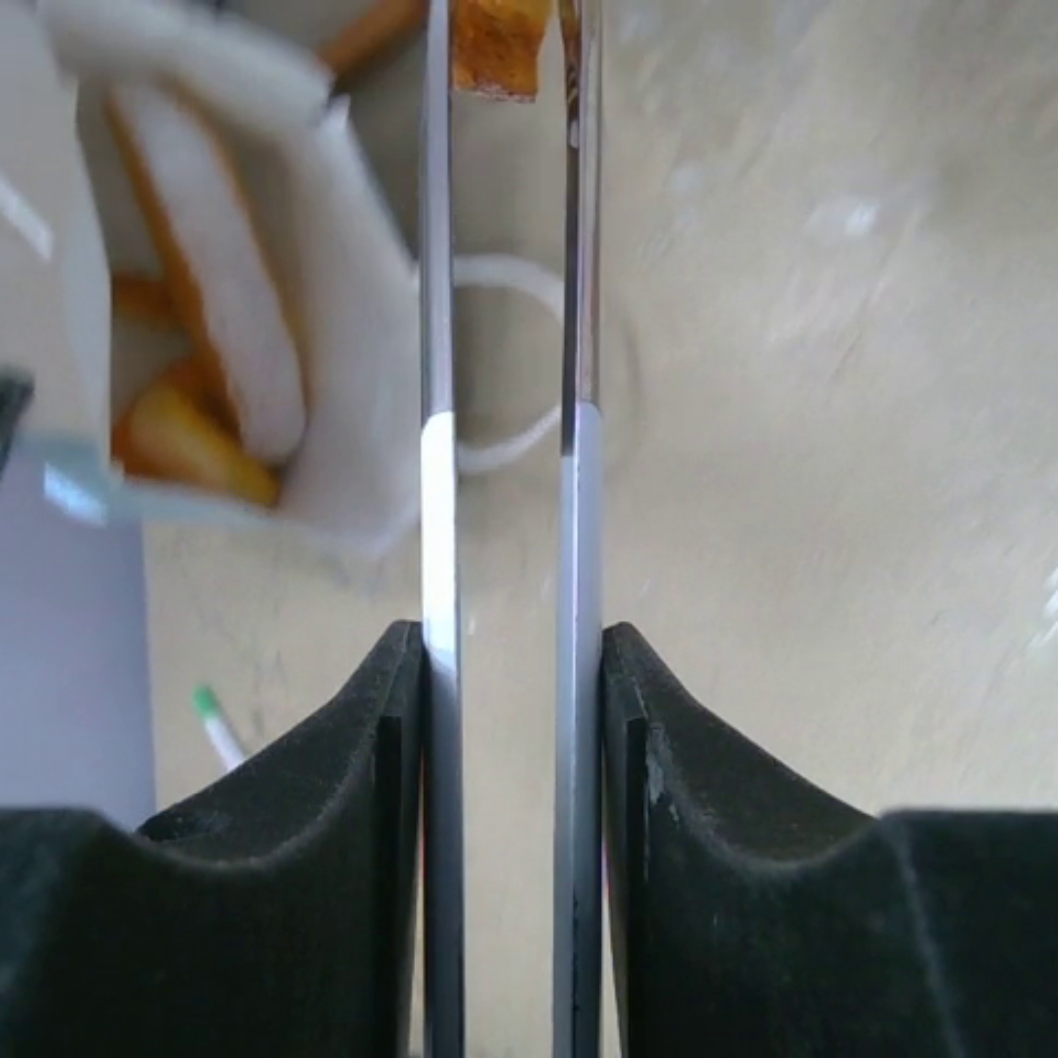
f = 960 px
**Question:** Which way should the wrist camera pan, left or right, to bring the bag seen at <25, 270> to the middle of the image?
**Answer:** left

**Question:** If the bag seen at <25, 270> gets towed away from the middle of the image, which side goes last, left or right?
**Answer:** right

